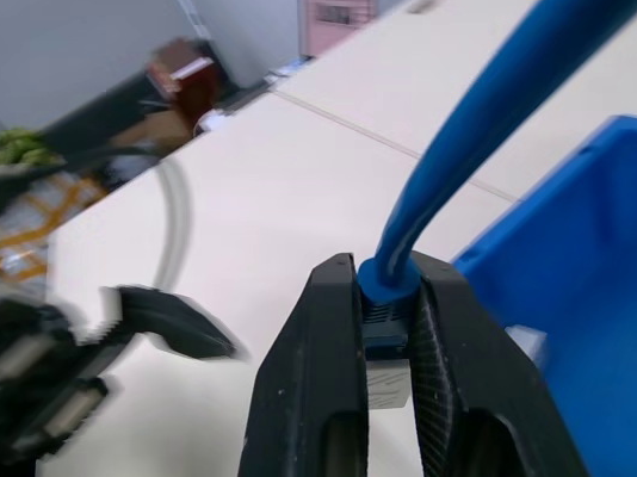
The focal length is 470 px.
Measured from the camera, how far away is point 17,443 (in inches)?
7.72

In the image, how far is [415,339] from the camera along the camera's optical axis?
81 mm

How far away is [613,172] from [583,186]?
0.023 metres

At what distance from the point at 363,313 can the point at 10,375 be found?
0.174 metres

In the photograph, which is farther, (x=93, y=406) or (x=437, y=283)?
(x=93, y=406)

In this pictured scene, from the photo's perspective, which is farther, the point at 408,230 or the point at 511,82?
the point at 408,230

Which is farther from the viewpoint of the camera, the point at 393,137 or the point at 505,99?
the point at 393,137

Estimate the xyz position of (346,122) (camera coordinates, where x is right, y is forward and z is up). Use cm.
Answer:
(3.6, 59.2, 14.8)

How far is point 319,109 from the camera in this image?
0.657m

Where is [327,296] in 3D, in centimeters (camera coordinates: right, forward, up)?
(0.1, 7.6, -0.9)

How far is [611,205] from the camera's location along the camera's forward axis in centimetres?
25.0

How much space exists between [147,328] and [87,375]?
1.31 inches

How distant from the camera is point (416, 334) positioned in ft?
0.261

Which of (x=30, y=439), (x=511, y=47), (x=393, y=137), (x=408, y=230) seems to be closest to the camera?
(x=511, y=47)

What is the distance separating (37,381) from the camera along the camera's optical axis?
198 mm

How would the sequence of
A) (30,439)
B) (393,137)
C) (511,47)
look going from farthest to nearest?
1. (393,137)
2. (30,439)
3. (511,47)

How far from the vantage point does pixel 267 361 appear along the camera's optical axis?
6.9 cm

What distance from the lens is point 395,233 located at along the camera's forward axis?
6.8 centimetres

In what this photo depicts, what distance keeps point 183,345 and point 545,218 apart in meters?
0.179

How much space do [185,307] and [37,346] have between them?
6.0 centimetres

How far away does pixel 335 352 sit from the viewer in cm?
6.5

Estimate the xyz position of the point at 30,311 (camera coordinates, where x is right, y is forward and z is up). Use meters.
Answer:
(-0.117, 0.194, -0.030)

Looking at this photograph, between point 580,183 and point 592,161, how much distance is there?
1.2 centimetres
